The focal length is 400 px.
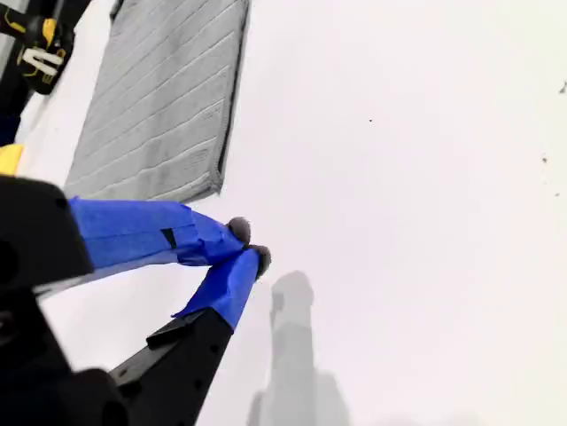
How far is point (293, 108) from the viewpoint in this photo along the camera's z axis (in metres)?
0.197

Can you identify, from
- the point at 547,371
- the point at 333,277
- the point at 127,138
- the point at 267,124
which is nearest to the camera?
the point at 547,371

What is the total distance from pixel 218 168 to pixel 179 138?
0.059 m

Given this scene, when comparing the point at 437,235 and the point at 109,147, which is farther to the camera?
the point at 109,147

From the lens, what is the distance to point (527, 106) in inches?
4.75

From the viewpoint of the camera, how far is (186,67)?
0.296 meters

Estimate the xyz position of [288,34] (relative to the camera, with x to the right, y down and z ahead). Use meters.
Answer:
(0.001, -0.097, 0.219)

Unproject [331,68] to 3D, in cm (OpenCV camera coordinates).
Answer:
(2.0, -6.6, 18.5)

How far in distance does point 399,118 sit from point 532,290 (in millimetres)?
75

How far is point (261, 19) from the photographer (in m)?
0.243

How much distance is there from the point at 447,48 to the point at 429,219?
0.063 meters

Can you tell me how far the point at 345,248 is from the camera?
0.152 metres

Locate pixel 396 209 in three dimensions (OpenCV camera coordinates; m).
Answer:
(0.038, -0.001, 0.141)

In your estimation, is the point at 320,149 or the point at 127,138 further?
the point at 127,138

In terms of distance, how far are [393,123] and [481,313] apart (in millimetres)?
74

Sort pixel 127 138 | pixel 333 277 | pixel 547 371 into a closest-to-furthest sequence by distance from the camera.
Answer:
pixel 547 371 → pixel 333 277 → pixel 127 138

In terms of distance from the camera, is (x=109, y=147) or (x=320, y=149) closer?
(x=320, y=149)

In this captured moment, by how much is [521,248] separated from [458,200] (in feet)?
0.076

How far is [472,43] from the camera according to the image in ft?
0.454

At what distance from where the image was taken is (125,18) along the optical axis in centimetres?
44.3

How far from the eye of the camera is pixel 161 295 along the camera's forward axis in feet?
0.768

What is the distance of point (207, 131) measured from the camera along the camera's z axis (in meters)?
0.246

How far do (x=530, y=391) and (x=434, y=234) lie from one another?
0.162ft
